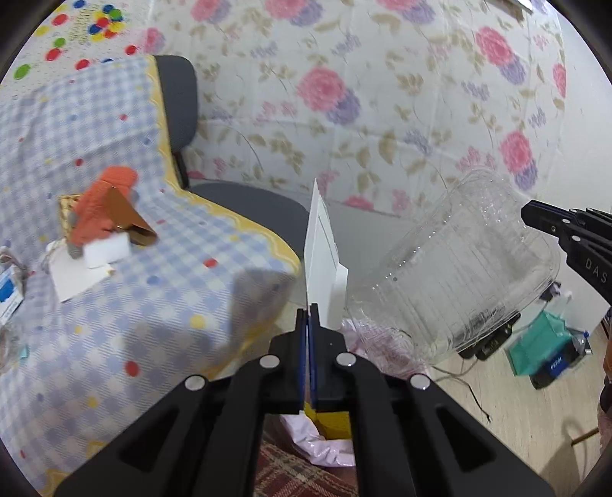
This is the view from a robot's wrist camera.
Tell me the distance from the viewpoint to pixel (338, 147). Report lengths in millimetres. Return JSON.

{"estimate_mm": 506}

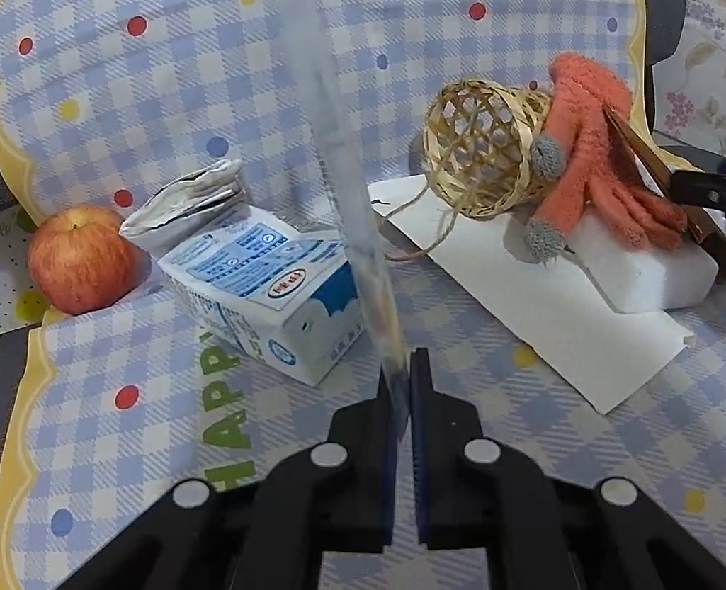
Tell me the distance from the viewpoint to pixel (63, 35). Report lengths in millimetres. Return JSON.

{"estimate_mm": 189}

